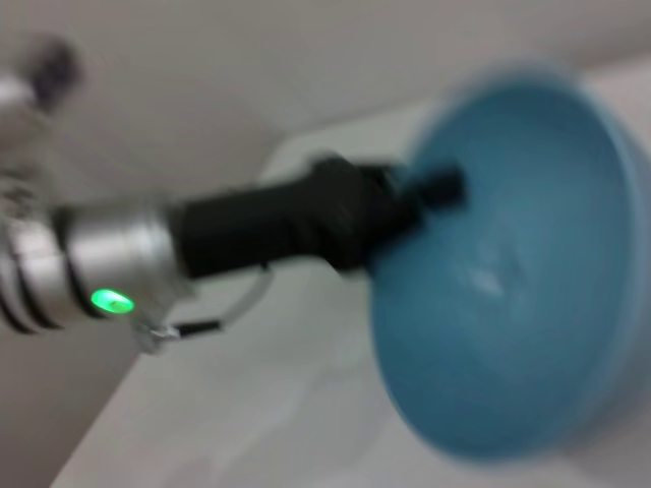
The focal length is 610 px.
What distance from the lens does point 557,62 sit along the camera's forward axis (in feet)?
1.660

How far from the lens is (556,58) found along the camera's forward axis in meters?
0.503

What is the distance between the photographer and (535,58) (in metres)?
0.514
